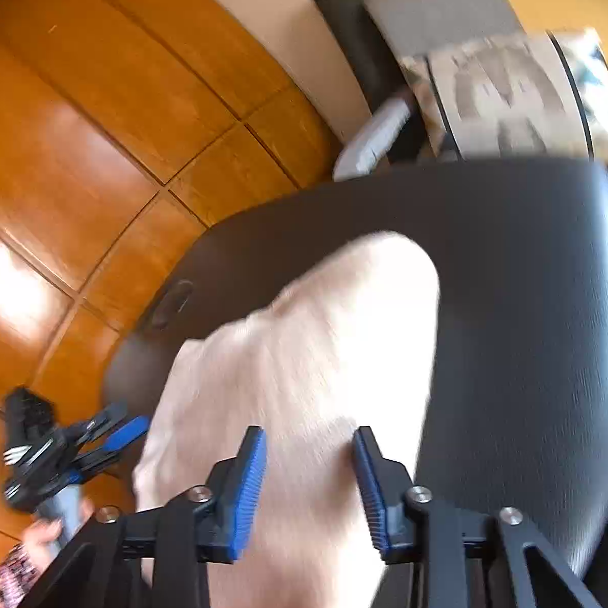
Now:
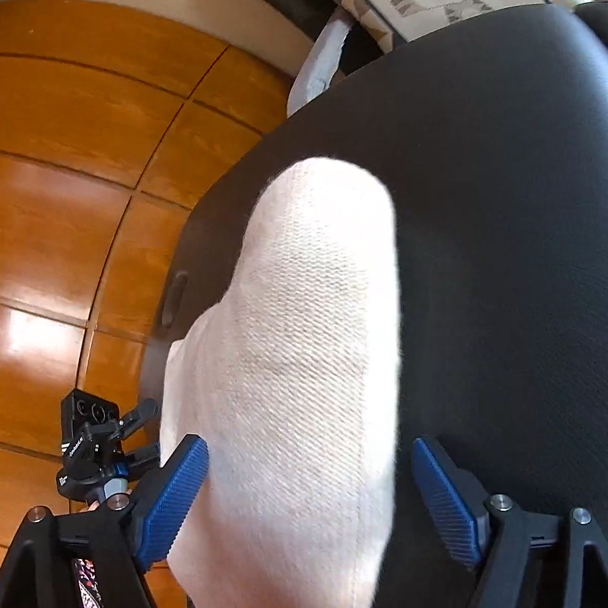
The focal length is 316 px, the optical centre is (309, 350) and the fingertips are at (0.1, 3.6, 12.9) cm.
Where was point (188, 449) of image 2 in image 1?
[256, 439]
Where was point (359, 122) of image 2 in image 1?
[409, 212]
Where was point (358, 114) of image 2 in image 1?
[409, 204]
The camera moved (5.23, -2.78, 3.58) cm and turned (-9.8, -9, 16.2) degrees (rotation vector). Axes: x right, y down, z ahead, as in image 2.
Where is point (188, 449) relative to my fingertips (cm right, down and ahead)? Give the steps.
Match in image 1: (256, 439)
Lens distortion: large, but it mostly cancels out here
Corrected for the turn = (256, 439) rotated by (9.8, 9, -16.2) degrees = (325, 387)
Parallax in x = 325 − 188 = 137 px
Pixels from centre = 325 − 309 = 16 px
Depth = (focal length × move right − pixels from centre × move ahead) / parallax = (316 × 5.23 − 16 × 3.58) / 137 = (1652.68 − 57.28) / 137 = 1595.4 / 137 = 11.6 cm
Right of the camera ≈ -4.9 cm
Down from the camera ≈ 4.0 cm
Offset = (right, down, depth) − fingertips = (-4.9, 4.0, 11.6) − (0.1, 3.6, 12.9) = (-5.0, 0.4, -1.3) cm
Between the fingers? maybe
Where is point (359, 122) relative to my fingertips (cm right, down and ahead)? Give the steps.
Match in image 1: (409, 212)
Lens distortion: large, but it mostly cancels out here
Corrected for the turn = (409, 212) rotated by (9.8, 9, -16.2) degrees = (421, 96)
Parallax in x = 421 − 359 = 62 px
Pixels from centre = 421 − 309 = 112 px
Depth = (focal length × move right − pixels from centre × move ahead) / parallax = (316 × 5.23 − 112 × 3.58) / 62 = (1652.68 − 400.96) / 62 = 1251.72 / 62 = 20.2 cm
Right of the camera ≈ 4.1 cm
Down from the camera ≈ -18.4 cm
Offset = (right, down, depth) − fingertips = (4.1, -18.4, 20.2) − (0.1, 3.6, 12.9) = (4.0, -22.0, 7.3) cm
Between the fingers? no
